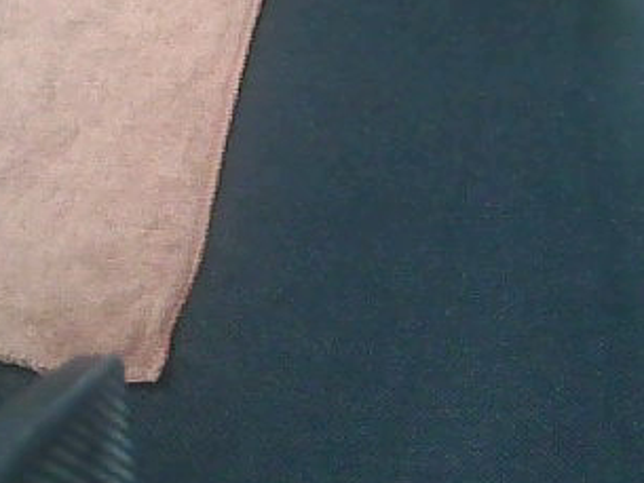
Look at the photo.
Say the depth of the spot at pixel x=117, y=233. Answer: The distance between the lens and the spot at pixel x=117, y=233 is 42.9 cm.
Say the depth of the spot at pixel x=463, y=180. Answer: The distance between the lens and the spot at pixel x=463, y=180 is 43.1 cm.
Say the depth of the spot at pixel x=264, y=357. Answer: The distance between the lens and the spot at pixel x=264, y=357 is 39.4 cm.
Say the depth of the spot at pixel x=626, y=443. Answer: The distance between the lens and the spot at pixel x=626, y=443 is 36.2 cm.
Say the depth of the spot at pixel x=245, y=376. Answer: The distance between the lens and the spot at pixel x=245, y=376 is 39.0 cm.
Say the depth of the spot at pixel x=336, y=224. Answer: The distance between the lens and the spot at pixel x=336, y=224 is 42.4 cm.
